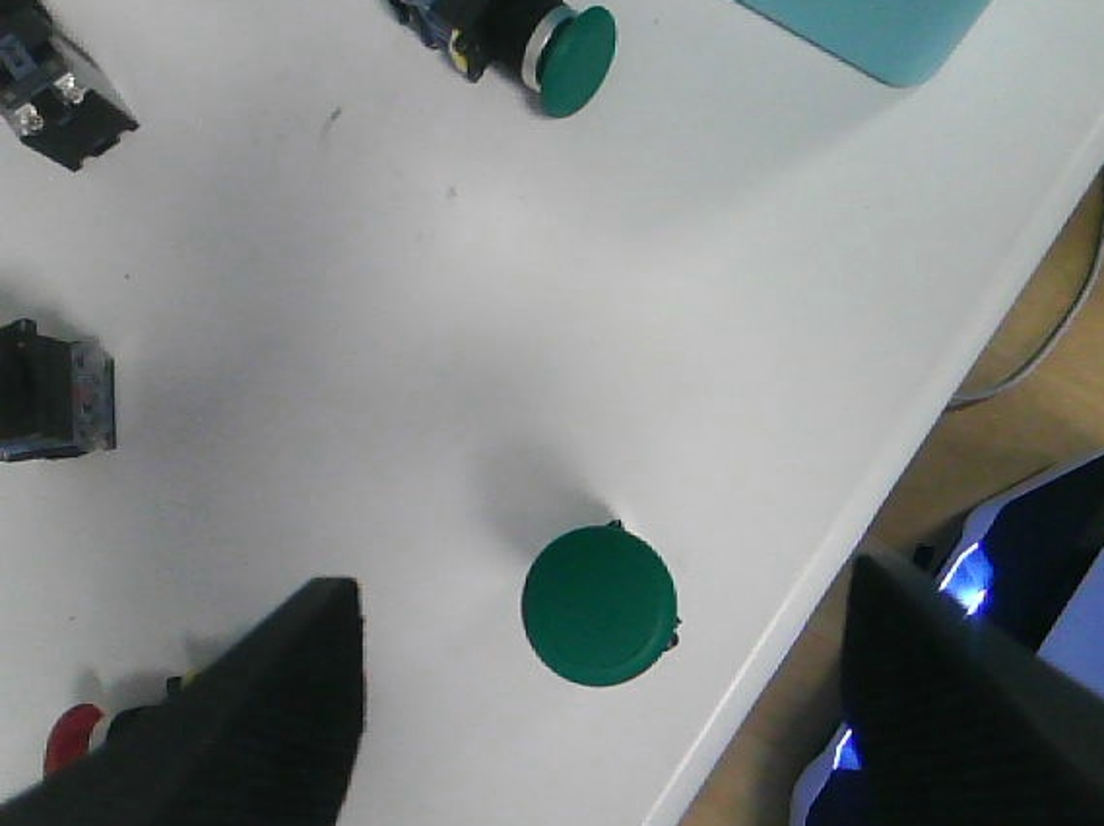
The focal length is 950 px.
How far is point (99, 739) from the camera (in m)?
0.278
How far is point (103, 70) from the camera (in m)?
0.350
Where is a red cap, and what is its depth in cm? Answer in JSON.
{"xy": [70, 733], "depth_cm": 28.0}
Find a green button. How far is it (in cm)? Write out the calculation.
Position in the image: (600, 603)
Edges: (563, 534), (635, 678)
Span in the image = √((635 − 563)² + (678 − 534)²) = 161 px
True span ≈ 3.8 cm
Depth = focal length × true span / span in the image = 950 × 3.8 / 161 = 22.4 cm
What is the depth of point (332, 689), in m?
0.104
